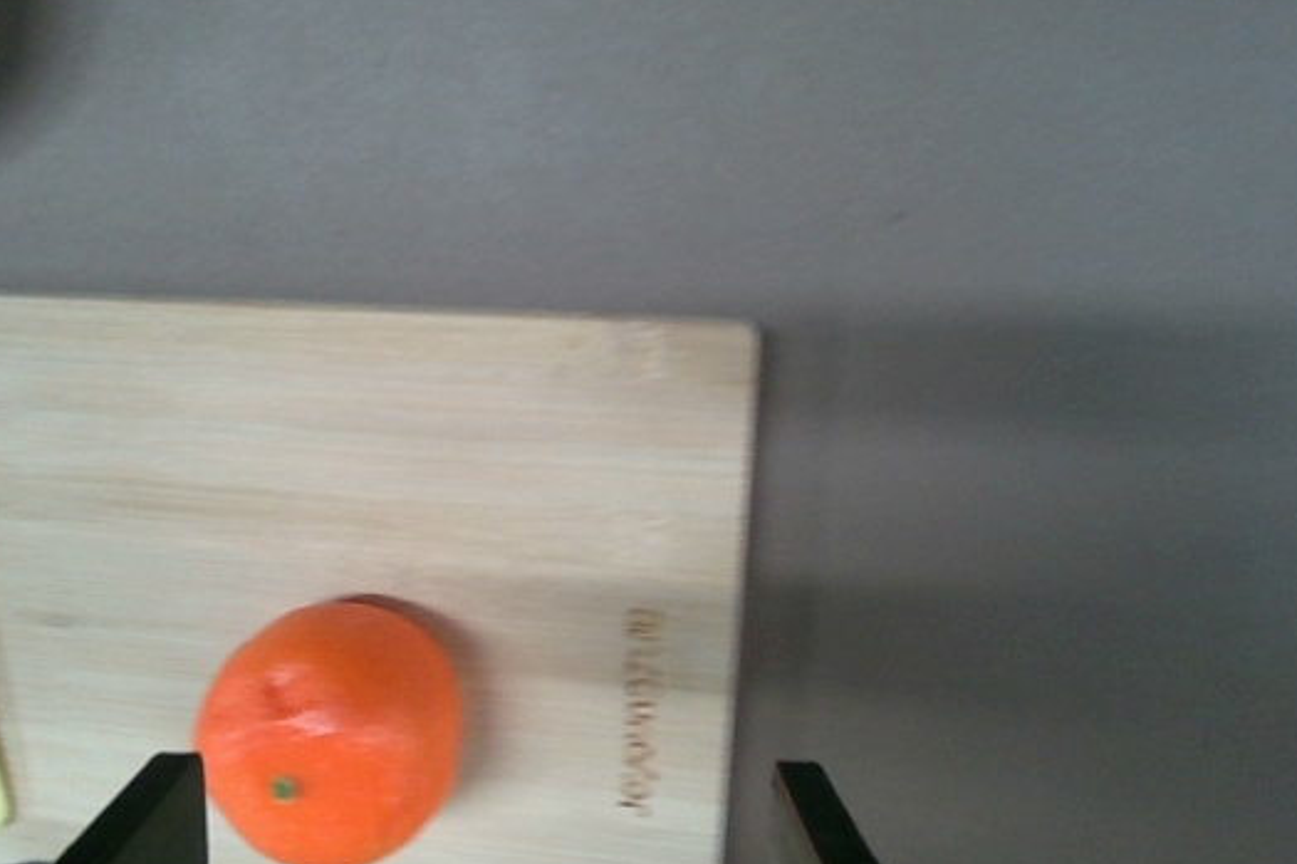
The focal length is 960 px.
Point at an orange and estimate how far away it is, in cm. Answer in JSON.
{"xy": [330, 719], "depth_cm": 25.2}
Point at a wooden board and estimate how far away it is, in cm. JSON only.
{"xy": [172, 476], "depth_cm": 30.2}
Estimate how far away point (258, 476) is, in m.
0.297
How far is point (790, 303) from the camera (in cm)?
27.1
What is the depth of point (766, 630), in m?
0.293
